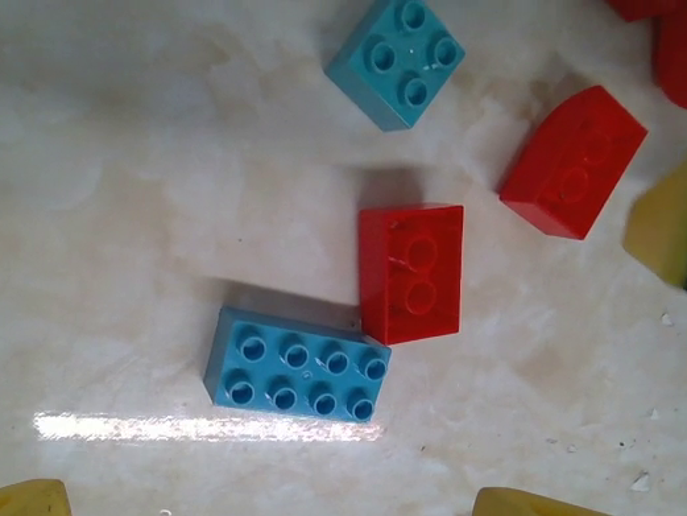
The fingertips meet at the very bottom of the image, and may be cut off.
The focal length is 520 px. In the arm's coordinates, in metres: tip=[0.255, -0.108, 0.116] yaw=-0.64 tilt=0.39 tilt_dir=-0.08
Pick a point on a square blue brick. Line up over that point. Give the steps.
Square blue brick: pixel (396, 60)
Where the gripper would land: (178, 344)
Offset right in the picture: about 0.068 m
Offset up in the picture: about 0.095 m
Picture right, in the arm's axes = (cos(yaw), sin(yaw)) = (cos(-0.64), sin(-0.64)) = (0.802, -0.597)
Picture up, in the arm's axes = (-sin(yaw), cos(yaw)) = (0.597, 0.802)
Move = offset right * picture right + offset up * picture up = 0.068 * (0.802, -0.597) + 0.095 * (0.597, 0.802) = (0.111, 0.036) m
New position = tip + move = (0.255, -0.108) + (0.111, 0.036) = (0.366, -0.072) m
Distance to move = sqrt(0.111^2 + 0.036^2) = 0.117 m
Lined up already (within 0.02 m)? 0.117 >= 0.02, so no
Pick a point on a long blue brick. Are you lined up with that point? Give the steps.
Long blue brick: pixel (297, 364)
Where the gripper would land: (178, 344)
Offset right in the picture: about 0.038 m
Offset up in the picture: about -0.004 m
Picture right, in the arm's axes = (cos(yaw), sin(yaw)) = (cos(-0.64), sin(-0.64)) = (0.802, -0.597)
Picture up, in the arm's axes = (-sin(yaw), cos(yaw)) = (0.597, 0.802)
Move = offset right * picture right + offset up * picture up = 0.038 * (0.802, -0.597) + (-0.004) * (0.597, 0.802) = (0.028, -0.026) m
New position = tip + move = (0.255, -0.108) + (0.028, -0.026) = (0.283, -0.134) m
Distance to move = sqrt(0.028^2 + (-0.026)^2) = 0.038 m
Lined up (within 0.02 m)? 0.038 >= 0.02, so no
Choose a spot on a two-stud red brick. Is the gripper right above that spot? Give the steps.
Two-stud red brick: pixel (412, 273)
Where the gripper would land: (178, 344)
Offset right in the picture: about 0.082 m
Offset up in the picture: about 0.026 m
Picture right, in the arm's axes = (cos(yaw), sin(yaw)) = (cos(-0.64), sin(-0.64)) = (0.802, -0.597)
Picture up, in the arm's axes = (-sin(yaw), cos(yaw)) = (0.597, 0.802)
Move = offset right * picture right + offset up * picture up = 0.082 * (0.802, -0.597) + 0.026 * (0.597, 0.802) = (0.081, -0.028) m
New position = tip + move = (0.255, -0.108) + (0.081, -0.028) = (0.336, -0.136) m
Distance to move = sqrt(0.081^2 + (-0.028)^2) = 0.086 m
Lined up (within 0.02 m)? 0.086 >= 0.02, so no
